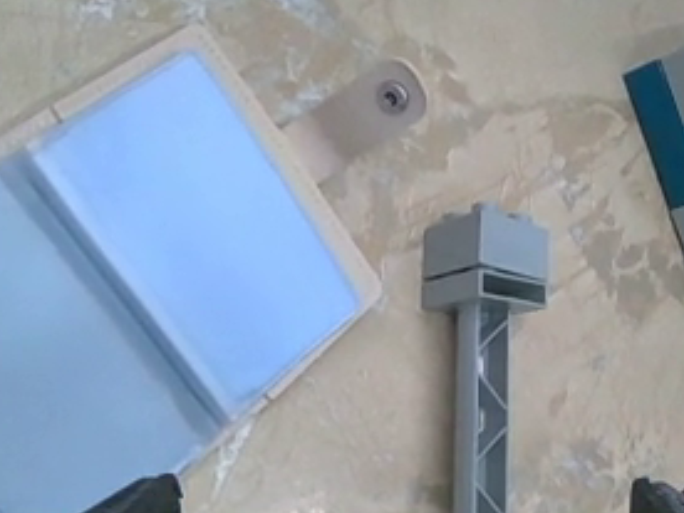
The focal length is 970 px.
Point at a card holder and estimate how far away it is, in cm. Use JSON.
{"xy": [45, 318], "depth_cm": 25.0}
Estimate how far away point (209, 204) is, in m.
0.282
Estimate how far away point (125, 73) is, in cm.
28.1
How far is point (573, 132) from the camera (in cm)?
40.3
